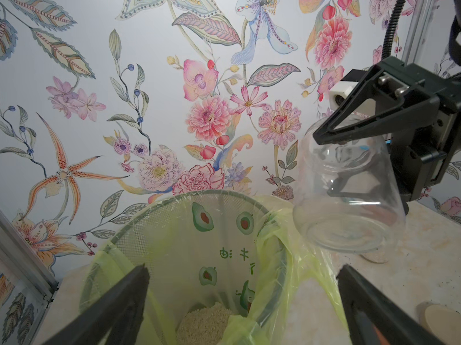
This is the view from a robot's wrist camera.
[request] How far is the moldy rice near <203, 322> displaced vertically from the end effector's aim, in the end effector frame? Roughly is fine.
[reply] down 332mm
[request] To get my fingers lined up with the moldy rice near <203, 322>, which way and how far do I move sideways? Roughly is fine.
[reply] left 78mm
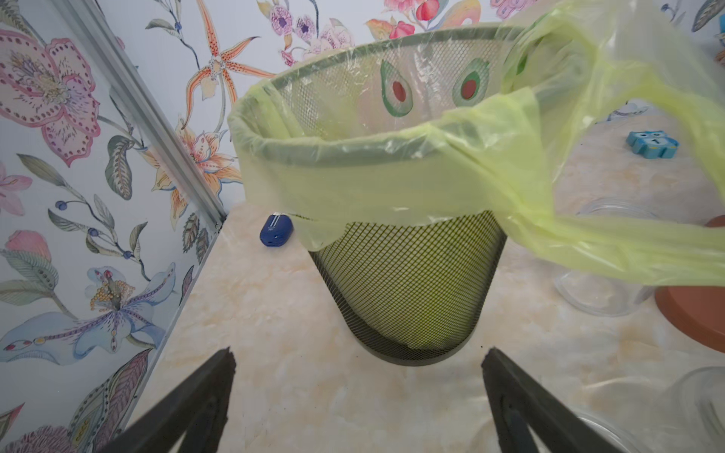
[request] To get my fingers lined up with the bin near <408, 282>, which way and how far do I move sideways? Roughly is fine.
[reply] right 36mm
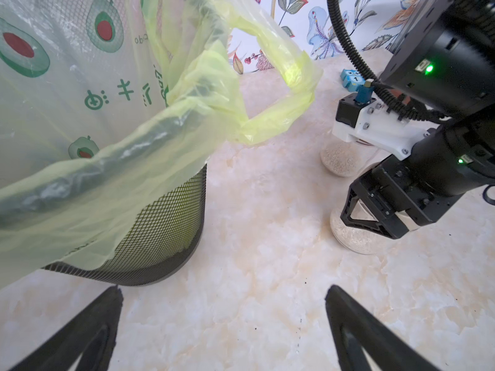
[request] To get my fingers lined up with the yellow-green bin liner near <27, 105>, which way and how far do I move sideways? Roughly is fine.
[reply] left 197mm
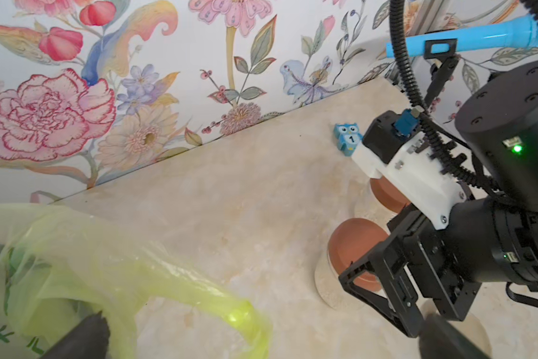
[request] To get my fingers lined up with the yellow-green liner near <159, 285>, which way and how far do I move sideways? Roughly is fine.
[reply] left 70mm
